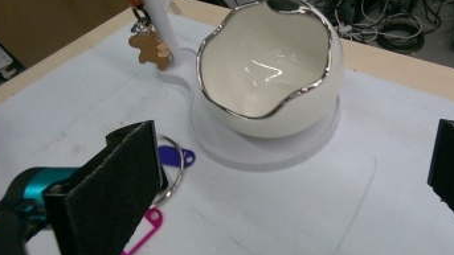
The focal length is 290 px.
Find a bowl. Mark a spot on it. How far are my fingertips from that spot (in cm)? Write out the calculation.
Where the fingertips would meet: at (286, 136), depth: about 11.2 cm
Bowl: at (270, 56), depth: about 30.9 cm
Ahead = object depth - fingertip depth = 30.9 - 11.2 = 19.7 cm
Right of the fingertips: about -0.1 cm
Down from the fingertips: about -7.5 cm
Straight-line distance = sqrt(ahead^2 + right^2 + down^2) = sqrt(19.7^2 + (-0.1)^2 + (-7.5)^2) = 21.1 cm
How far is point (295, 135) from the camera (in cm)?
28.5
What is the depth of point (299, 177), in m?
0.269
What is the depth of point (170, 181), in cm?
28.2
